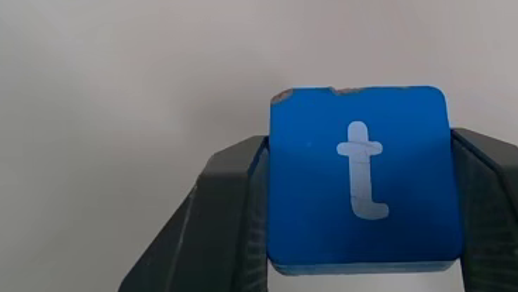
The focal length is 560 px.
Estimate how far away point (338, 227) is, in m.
0.087
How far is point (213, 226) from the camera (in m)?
0.068
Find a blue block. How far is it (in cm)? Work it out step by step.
Pixel: (361, 162)
Endpoints: (362, 89), (365, 271)
Size in the image = sqrt((365 - 362)^2 + (271 - 89)^2) = 182 px
Real size: about 3.1 cm
Depth = focal length * real size / size in the image = 560 * 3.1 / 182 = 9.5 cm
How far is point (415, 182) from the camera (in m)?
0.091
